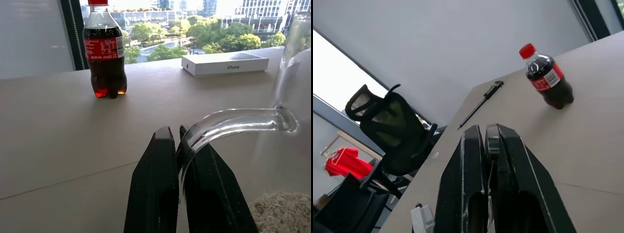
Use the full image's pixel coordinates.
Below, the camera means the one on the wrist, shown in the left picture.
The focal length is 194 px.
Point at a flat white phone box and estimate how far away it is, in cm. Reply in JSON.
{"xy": [224, 63], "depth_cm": 46.7}
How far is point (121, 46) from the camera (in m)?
0.333
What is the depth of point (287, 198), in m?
0.131
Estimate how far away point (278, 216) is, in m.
0.119
